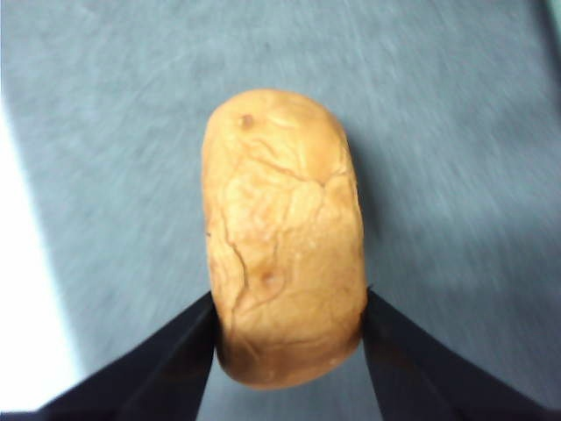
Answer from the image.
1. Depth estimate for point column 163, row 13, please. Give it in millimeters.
157 millimeters
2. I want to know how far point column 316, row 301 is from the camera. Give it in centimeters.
10.3 centimeters
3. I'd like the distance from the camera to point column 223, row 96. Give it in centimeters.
15.6 centimeters
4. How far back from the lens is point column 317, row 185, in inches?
4.2 inches
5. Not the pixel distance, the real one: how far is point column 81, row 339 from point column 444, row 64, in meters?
0.178 meters
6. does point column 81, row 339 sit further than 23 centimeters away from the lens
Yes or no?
No
